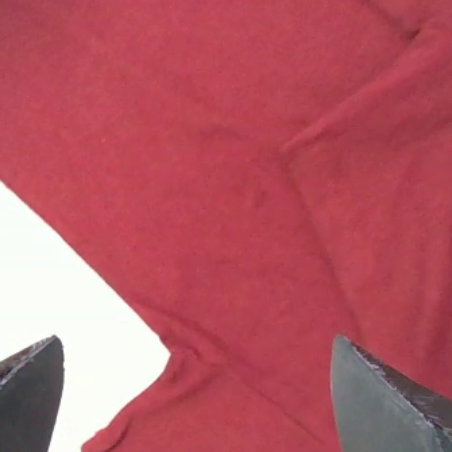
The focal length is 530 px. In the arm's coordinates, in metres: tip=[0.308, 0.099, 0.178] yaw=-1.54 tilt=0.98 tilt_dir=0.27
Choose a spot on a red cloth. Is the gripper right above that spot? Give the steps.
Red cloth: pixel (293, 157)
Spot straight below the gripper: (302, 335)
Error right in the image ≈ -0.003 m
Error up in the image ≈ 0.101 m
Image right, in the arm's axes = (cos(yaw), sin(yaw)) = (cos(-1.54), sin(-1.54)) = (0.031, -1.000)
Image up, in the arm's axes = (-sin(yaw), cos(yaw)) = (1.000, 0.031)
Move = error right × image right + error up × image up = -0.003 × (0.031, -1.000) + 0.101 × (1.000, 0.031) = (0.101, 0.006) m
Goal = tip + move = (0.308, 0.099) + (0.101, 0.006) = (0.409, 0.105) m
Length of the move = √(0.101² + 0.006²) = 0.101 m
Lined up (within 0.02 m)? 0.101 ≥ 0.02, so no
